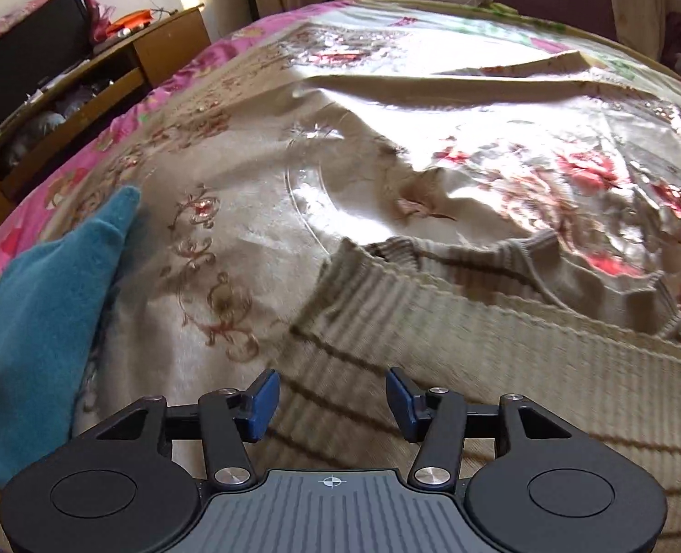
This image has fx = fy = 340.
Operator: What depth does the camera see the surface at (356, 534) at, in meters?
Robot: Approximately 0.040 m.
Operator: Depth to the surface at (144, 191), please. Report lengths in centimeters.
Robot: It's 33.0 cm away.
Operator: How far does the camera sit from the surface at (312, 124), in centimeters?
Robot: I'd say 34.9 cm.
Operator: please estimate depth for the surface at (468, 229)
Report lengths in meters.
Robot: Estimated at 0.255 m.
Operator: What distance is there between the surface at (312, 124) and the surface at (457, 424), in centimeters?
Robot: Best guess: 34.8 cm.
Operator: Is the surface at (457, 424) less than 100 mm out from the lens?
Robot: Yes
